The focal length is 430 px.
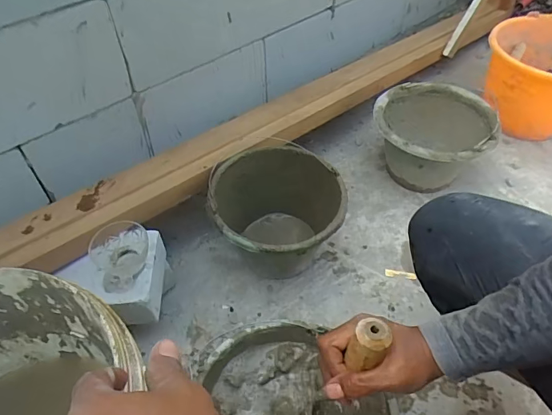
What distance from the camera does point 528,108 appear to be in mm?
1042

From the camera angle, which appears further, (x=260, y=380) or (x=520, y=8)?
(x=520, y=8)

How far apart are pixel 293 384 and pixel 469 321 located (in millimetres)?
279

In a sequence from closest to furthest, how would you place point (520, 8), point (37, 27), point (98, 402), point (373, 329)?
point (98, 402), point (373, 329), point (37, 27), point (520, 8)

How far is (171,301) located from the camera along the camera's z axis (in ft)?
2.72

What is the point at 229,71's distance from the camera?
1066mm

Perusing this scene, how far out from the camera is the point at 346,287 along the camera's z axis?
0.84 meters

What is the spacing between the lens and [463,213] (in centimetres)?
56.0

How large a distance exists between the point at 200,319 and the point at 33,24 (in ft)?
1.95

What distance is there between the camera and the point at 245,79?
1.14m

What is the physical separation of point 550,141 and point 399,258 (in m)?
0.59

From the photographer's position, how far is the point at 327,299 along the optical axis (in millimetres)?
817

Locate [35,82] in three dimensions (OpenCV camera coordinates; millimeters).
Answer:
(-444, -231, 789)

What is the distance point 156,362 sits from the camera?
10.79 inches

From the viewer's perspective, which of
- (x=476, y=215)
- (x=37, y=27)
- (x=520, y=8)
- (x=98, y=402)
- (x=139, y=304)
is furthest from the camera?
(x=520, y=8)

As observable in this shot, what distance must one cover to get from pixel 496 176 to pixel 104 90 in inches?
36.31

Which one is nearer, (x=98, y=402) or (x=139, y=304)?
(x=98, y=402)

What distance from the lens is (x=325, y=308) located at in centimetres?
79.9

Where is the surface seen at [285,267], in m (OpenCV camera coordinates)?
(0.018, 0.121, 0.856)

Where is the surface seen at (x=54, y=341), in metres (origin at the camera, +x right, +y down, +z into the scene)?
(-0.281, 0.170, 0.544)

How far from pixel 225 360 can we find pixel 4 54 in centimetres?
63.0

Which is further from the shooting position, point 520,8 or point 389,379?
point 520,8

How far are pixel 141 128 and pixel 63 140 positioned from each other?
17.9cm
